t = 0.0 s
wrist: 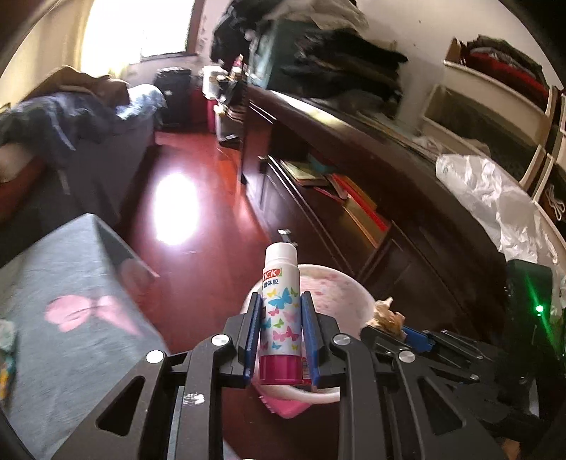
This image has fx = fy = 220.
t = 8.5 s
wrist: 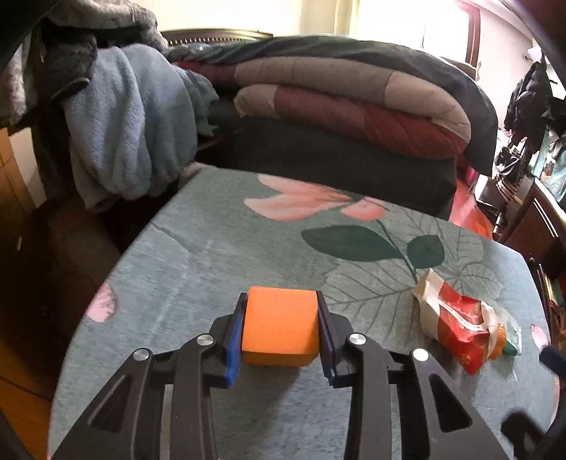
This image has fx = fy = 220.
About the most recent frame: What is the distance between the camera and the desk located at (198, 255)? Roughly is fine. About 17 cm.
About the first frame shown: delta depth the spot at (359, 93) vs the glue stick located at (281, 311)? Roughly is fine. Estimated 35 cm.
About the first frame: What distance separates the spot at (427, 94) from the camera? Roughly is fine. Estimated at 37 cm.
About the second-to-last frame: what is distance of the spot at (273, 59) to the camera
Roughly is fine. It's about 61 cm away.
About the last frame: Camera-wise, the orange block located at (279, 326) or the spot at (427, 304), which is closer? The orange block located at (279, 326), it seems.
